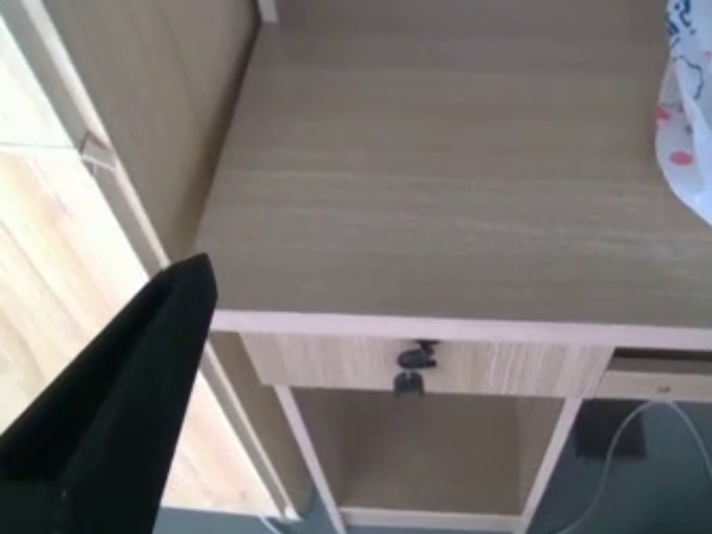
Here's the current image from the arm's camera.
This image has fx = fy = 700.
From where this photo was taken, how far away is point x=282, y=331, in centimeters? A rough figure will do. I'd say 50 centimeters.
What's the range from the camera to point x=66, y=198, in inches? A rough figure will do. Approximately 18 inches.
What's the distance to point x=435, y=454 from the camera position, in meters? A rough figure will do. It's about 1.01 meters away.
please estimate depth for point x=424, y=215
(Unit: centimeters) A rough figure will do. Maybe 53 centimeters.
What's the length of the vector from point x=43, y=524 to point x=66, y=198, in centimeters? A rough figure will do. Best guess: 43 centimeters.
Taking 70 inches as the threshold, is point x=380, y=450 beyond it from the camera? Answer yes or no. no
